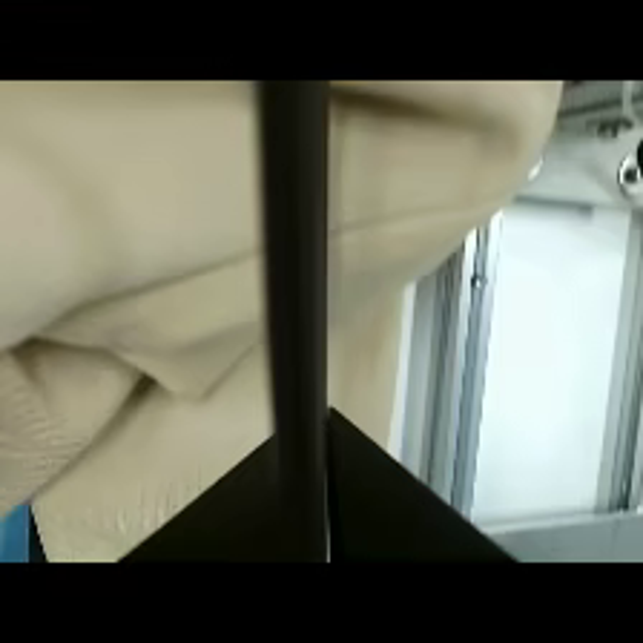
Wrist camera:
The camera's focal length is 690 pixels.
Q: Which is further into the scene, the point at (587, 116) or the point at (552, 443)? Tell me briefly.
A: The point at (552, 443) is further away.
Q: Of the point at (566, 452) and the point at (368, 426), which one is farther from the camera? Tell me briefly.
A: It would be the point at (566, 452).
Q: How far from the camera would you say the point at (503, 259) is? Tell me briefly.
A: 33.4cm, roughly.
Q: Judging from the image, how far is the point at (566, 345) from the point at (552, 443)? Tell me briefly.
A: ~5.3cm
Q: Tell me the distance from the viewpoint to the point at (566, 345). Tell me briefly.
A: That's 36.0cm.
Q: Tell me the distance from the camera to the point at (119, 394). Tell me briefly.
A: Roughly 25.5cm from the viewpoint.
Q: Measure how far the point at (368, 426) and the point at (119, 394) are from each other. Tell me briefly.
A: They're about 11.5cm apart.
